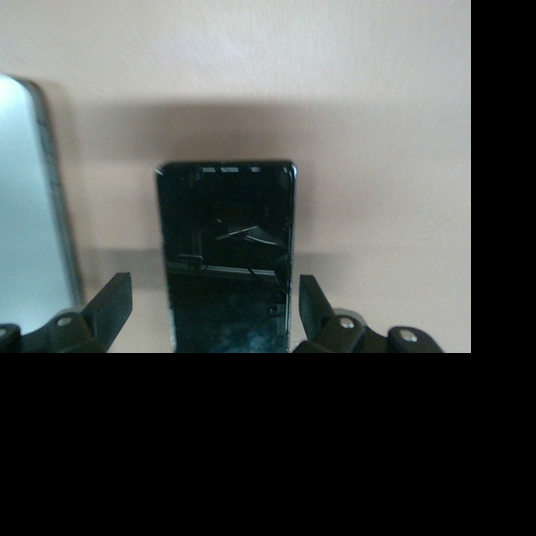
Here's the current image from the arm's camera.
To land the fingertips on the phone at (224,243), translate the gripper 4 millimeters to the right, 27 millimeters up and 13 millimeters back.
